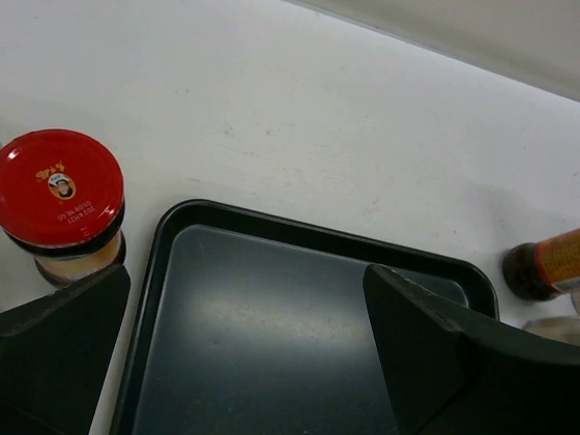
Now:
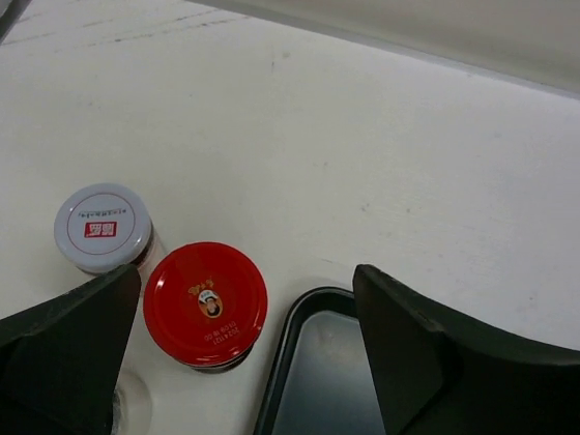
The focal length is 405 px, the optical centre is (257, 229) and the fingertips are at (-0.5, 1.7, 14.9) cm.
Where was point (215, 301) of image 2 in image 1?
[67, 184]
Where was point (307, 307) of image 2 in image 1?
[175, 221]
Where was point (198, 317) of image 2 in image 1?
[48, 198]
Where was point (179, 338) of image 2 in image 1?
[25, 217]
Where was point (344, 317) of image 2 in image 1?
[218, 230]
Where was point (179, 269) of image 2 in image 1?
[25, 155]
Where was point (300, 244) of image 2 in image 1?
[167, 166]
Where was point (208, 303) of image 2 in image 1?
[60, 186]
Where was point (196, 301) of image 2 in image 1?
[45, 184]
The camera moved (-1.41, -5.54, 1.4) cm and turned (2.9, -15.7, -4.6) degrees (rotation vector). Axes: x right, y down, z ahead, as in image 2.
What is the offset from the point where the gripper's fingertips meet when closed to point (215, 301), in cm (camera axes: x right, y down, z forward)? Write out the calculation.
In image 1: (67, 184)
Lens distortion: small
Without the rotation = (67, 184) rotated by (-2.9, 15.7, 4.6) degrees = (193, 198)
Shift in y = 198 - 301 = -103 px
Pixels from centre = 198 - 229 = -31 px
Depth = (focal length · move down - pixels from centre · move ahead) / shift = (405 · (-5.54) - (-31) · 1.4) / (-103) = (-2243.7 - (-43.4)) / (-103) = -2200.3 / (-103) = 21.4 cm
Right of the camera = (x - centre x) · depth / focal length = (215 - 257) · 21.4 / 405 = -2.2 cm
Down from the camera = (y - centre y) · depth / focal length = (301 - 229) · 21.4 / 405 = 3.8 cm
Offset = (right, down, depth) - fingertips = (-2.2, 3.8, 21.4) - (-0.5, 1.7, 14.9) = (-1.7, 2.1, 6.5) cm
Between the fingers? no
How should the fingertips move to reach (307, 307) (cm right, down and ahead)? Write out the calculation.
In image 1: (175, 221)
Lens distortion: small
Without the rotation = (175, 221) rotated by (-2.9, 15.7, 4.6) degrees = (287, 240)
Shift in y = 240 - 307 = -67 px
Pixels from centre = 240 - 229 = 11 px
Depth = (focal length · move down - pixels from centre · move ahead) / shift = (405 · (-5.54) - 11 · 1.4) / (-67) = (-2243.7 - 15.4) / (-67) = -2259.1 / (-67) = 33.7 cm
Right of the camera = (x - centre x) · depth / focal length = (307 - 257) · 33.7 / 405 = 4.2 cm
Down from the camera = (y - centre y) · depth / focal length = (307 - 229) · 33.7 / 405 = 6.5 cm
Offset = (right, down, depth) - fingertips = (4.2, 6.5, 33.7) - (-0.5, 1.7, 14.9) = (4.7, 4.8, 18.8) cm
Between the fingers? no
